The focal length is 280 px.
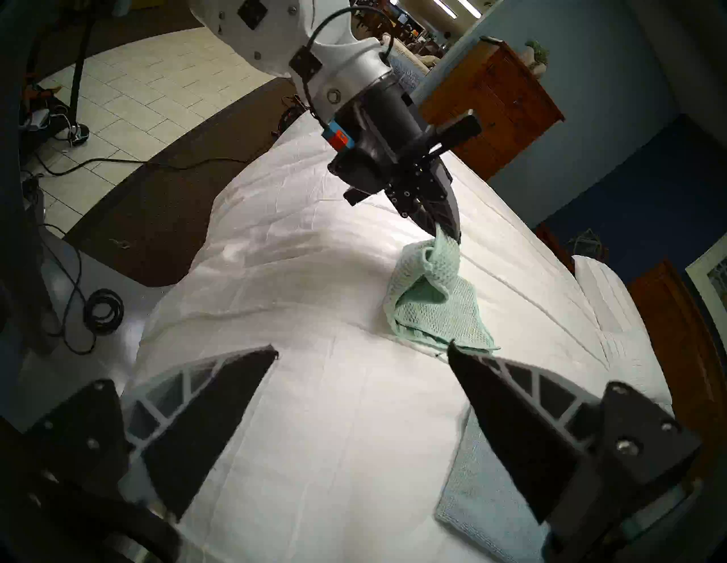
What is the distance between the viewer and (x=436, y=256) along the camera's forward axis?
259 mm

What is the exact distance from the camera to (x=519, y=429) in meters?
0.07

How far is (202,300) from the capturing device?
1.214ft

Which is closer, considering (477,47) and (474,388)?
(474,388)

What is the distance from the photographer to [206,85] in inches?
62.55

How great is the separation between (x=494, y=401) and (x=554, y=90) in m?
2.59

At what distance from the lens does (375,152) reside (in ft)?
0.64

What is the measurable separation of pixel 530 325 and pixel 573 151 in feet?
7.99

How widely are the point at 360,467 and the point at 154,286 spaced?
95.6cm

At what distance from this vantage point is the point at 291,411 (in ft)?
0.67

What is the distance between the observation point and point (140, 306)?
2.363 ft

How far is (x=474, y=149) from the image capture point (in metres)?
1.71

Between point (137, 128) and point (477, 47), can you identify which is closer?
point (137, 128)

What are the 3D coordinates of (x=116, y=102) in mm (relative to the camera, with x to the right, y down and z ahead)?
(-1196, -850, 1065)

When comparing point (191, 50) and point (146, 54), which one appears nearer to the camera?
point (146, 54)

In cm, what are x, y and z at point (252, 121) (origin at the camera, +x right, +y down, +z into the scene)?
(-70.0, -100.0, 169.7)

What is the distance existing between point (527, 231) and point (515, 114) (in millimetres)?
952
